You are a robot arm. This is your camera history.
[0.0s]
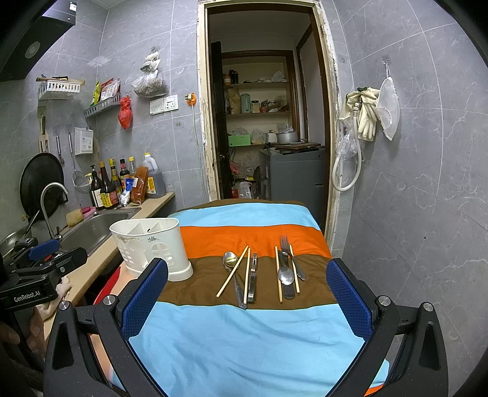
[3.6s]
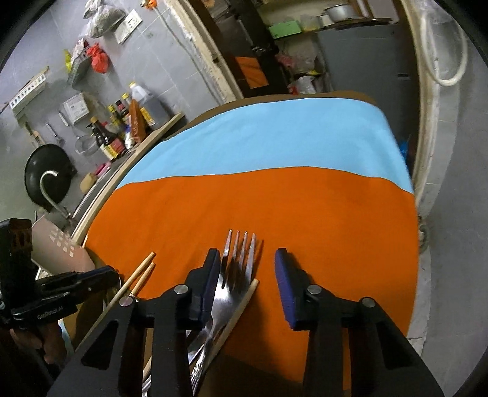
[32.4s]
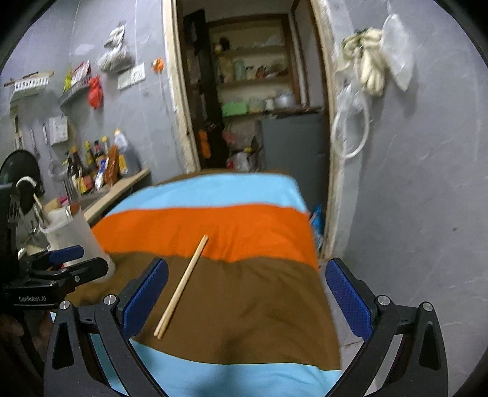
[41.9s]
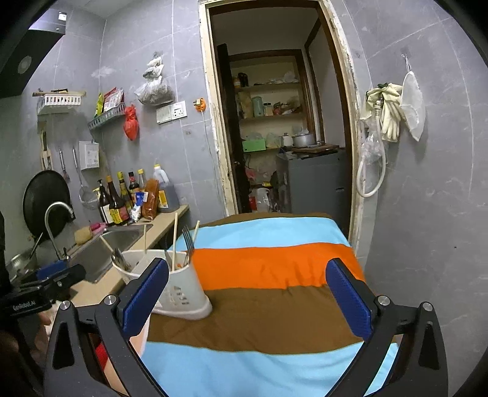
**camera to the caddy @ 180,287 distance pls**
Approx. 11.2 in.

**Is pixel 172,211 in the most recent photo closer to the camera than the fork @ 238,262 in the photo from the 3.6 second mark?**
No.

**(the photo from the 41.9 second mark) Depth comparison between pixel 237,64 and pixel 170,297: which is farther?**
Pixel 237,64.

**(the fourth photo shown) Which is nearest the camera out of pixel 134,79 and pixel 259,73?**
Pixel 134,79.

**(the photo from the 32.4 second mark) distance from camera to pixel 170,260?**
Approx. 11.0 in.

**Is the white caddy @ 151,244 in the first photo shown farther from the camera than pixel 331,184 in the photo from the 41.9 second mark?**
No.

